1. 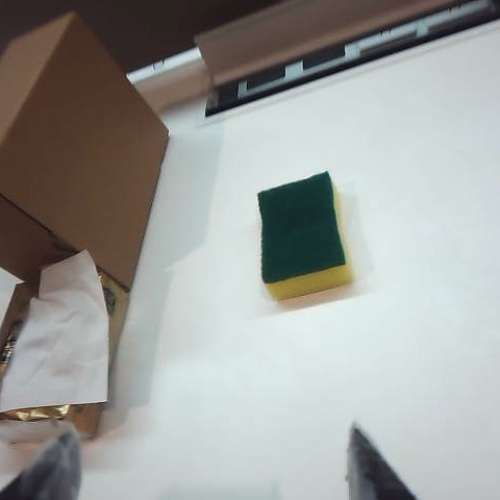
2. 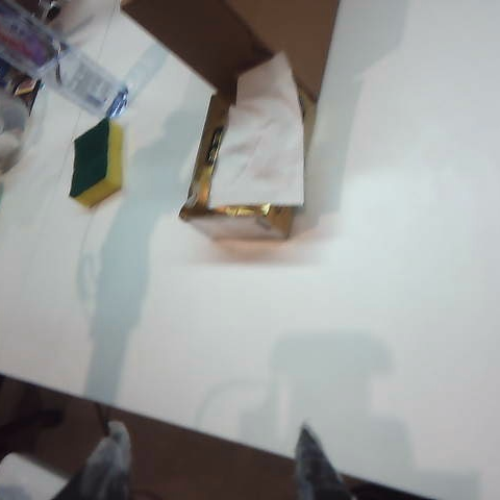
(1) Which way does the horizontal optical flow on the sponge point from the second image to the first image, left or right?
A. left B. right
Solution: B
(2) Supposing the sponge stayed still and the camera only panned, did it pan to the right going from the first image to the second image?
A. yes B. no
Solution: A
